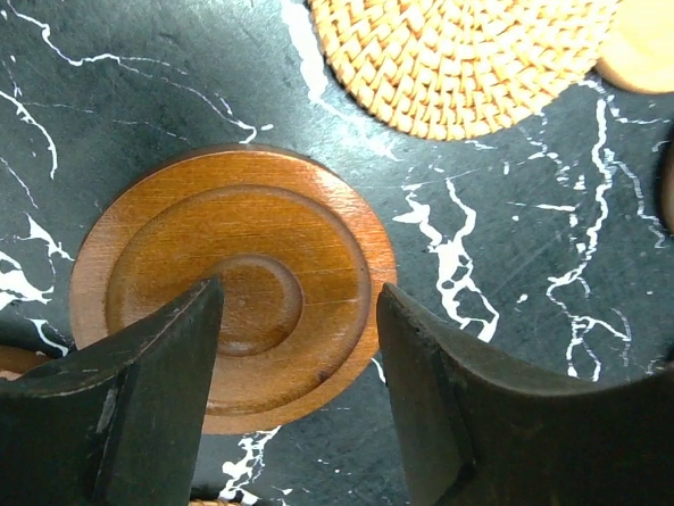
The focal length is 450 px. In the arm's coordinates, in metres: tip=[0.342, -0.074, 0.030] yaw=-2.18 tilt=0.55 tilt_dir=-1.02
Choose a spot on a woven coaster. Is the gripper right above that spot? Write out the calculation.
Woven coaster: at (452, 50)
Going straight down, the gripper lands at: (293, 286)
Offset right in the image ≈ 0.050 m
Offset up in the image ≈ 0.075 m
Image right, in the arm's axes = (cos(yaw), sin(yaw)) = (cos(-2.18), sin(-2.18)) = (-0.572, -0.820)
Image up, in the arm's axes = (-sin(yaw), cos(yaw)) = (0.820, -0.572)
Move = offset right × image right + offset up × image up = 0.050 × (-0.572, -0.820) + 0.075 × (0.820, -0.572) = (0.033, -0.084) m
Goal = tip + move = (0.342, -0.074) + (0.033, -0.084) = (0.375, -0.158) m
Length of the move = √(0.033² + (-0.084)²) = 0.090 m
Lined up (within 0.02 m)? 0.090 ≥ 0.02, so no
